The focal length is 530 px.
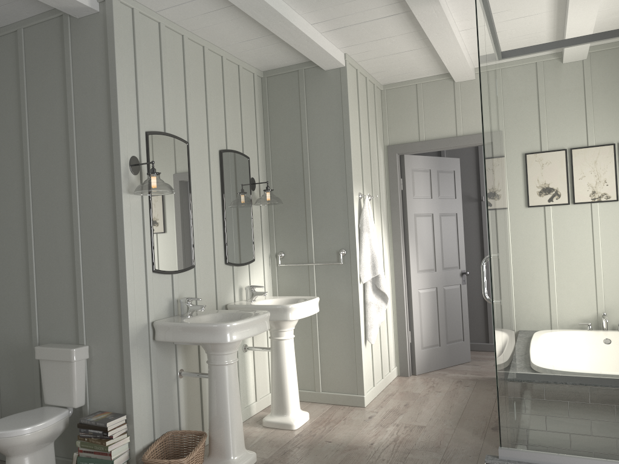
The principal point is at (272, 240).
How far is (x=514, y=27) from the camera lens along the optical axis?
77.9 inches

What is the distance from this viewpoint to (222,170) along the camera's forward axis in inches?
153

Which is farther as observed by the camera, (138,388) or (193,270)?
(193,270)

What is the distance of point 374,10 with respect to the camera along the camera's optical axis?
3438 millimetres

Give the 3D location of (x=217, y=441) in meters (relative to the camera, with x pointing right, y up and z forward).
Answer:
(-0.32, -1.18, 3.12)

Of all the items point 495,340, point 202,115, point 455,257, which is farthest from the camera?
point 455,257

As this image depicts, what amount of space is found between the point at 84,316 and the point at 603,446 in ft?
8.52

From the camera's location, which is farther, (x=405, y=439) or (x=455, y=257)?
(x=455, y=257)

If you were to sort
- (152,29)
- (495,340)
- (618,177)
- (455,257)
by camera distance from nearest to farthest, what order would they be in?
(618,177)
(495,340)
(152,29)
(455,257)

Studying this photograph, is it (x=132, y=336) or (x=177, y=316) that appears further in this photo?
(x=177, y=316)

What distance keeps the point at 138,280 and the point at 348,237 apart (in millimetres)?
1823

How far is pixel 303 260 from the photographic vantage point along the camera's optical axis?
4407 mm

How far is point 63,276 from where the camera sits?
3200 millimetres

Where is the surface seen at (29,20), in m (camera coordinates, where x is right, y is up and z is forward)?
(-1.48, 1.35, 3.27)

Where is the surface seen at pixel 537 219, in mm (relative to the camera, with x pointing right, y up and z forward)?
(972, 76, 1954)

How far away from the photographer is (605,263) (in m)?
1.86

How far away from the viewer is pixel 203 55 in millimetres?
3774

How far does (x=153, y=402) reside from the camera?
122 inches

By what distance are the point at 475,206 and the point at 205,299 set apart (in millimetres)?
3683

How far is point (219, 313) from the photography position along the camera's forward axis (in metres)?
3.43

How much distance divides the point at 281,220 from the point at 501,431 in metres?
2.75

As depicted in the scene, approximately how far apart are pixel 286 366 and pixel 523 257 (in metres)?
2.20

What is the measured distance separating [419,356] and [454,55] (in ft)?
8.90
